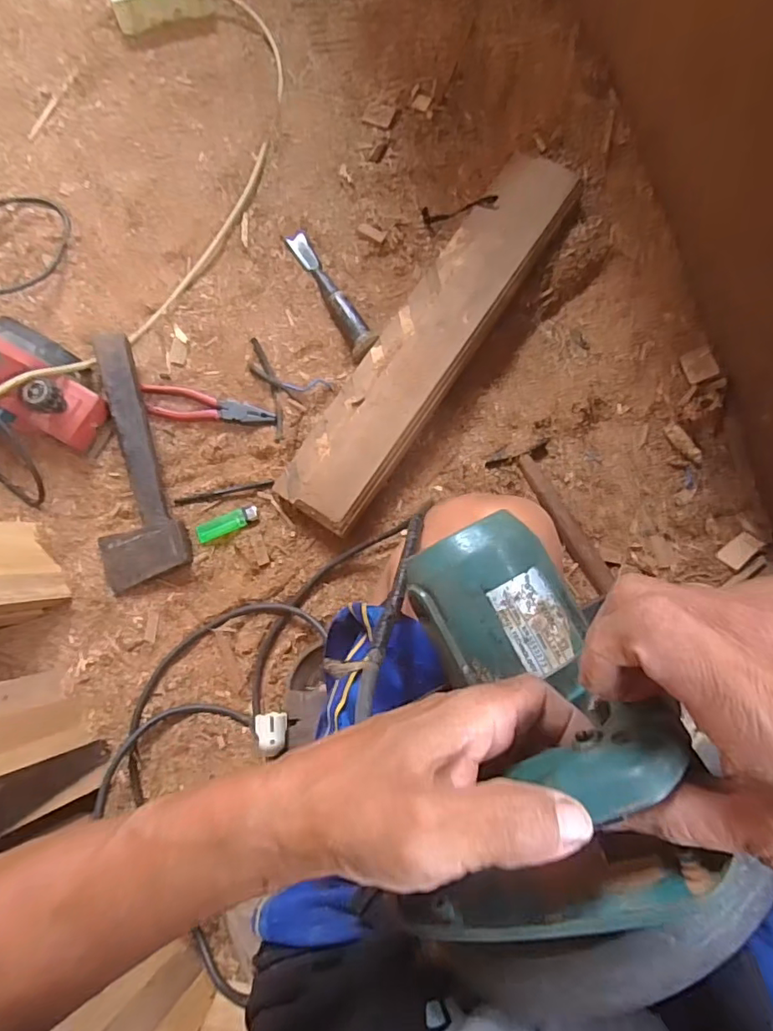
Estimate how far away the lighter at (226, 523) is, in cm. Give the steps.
Endpoints: (196, 538), (257, 512)
Actual span ≈ 8.9 cm
Span in pixels = √((257 − 196)² + (538 − 512)²) = 66 px
Focal length ≈ 530 px
Distance from the camera = focal length × actual span / span in pixels = 530 × 8.9 / 66 = 71.5 cm
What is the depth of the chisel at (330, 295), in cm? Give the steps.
Endpoints: (296, 233), (367, 354)
Actual span ≈ 20.0 cm
Span in pixels = √((367 − 296)² + (354 − 233)²) = 140 px
Distance from the camera = focal length × actual span / span in pixels = 530 × 20.0 / 140 = 75.7 cm
